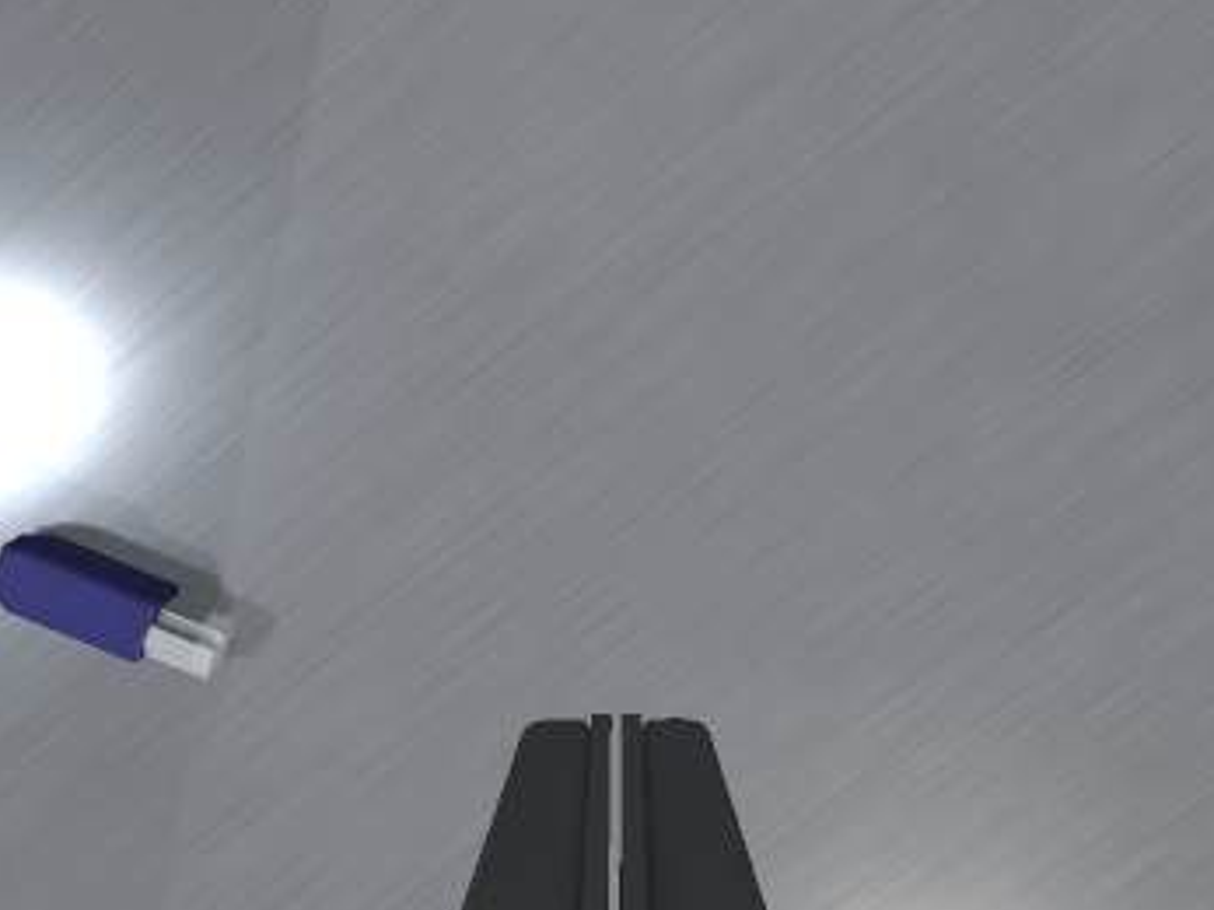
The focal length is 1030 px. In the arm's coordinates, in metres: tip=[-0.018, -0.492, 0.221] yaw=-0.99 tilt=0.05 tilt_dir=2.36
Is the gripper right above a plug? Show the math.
Plug: pixel (106, 603)
Spot straight below the gripper: (646, 428)
Gap right in the image ≈ -0.116 m
Gap up in the image ≈ -0.039 m
Image right, in the arm's axes = (cos(yaw), sin(yaw)) = (cos(-0.99), sin(-0.99)) = (0.549, -0.836)
Image up, in the arm's axes = (-sin(yaw), cos(yaw)) = (0.836, 0.549)
Move = gap right × image right + gap up × image up = -0.116 × (0.549, -0.836) + (-0.039) × (0.836, 0.549) = (-0.096, 0.076) m
Goal = tip + move = (-0.018, -0.492) + (-0.096, 0.076) = (-0.114, -0.416) m
Length of the move = √((-0.096)² + 0.076²) = 0.122 m
Lined up (within 0.02 m)? 0.122 ≥ 0.02, so no
